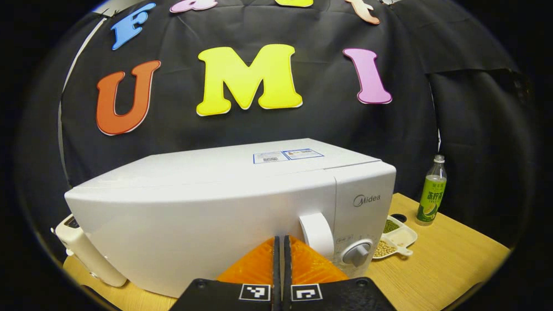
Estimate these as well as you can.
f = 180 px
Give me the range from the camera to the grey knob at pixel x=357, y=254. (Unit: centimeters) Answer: 14.9 centimetres
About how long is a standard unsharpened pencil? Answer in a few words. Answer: About 19 centimetres
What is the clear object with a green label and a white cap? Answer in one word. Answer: Bottle
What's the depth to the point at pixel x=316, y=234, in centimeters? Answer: 11.9 centimetres
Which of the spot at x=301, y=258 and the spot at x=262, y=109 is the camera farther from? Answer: The spot at x=262, y=109
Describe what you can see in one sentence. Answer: My gripper is in front of a white Midea microwave on a wooden table, with a green-labelled bottle and a dish of food to the right and colourful letters on a black curtain behind.
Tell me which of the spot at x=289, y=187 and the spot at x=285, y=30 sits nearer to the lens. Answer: The spot at x=289, y=187
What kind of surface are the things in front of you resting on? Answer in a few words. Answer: A light wooden tabletop
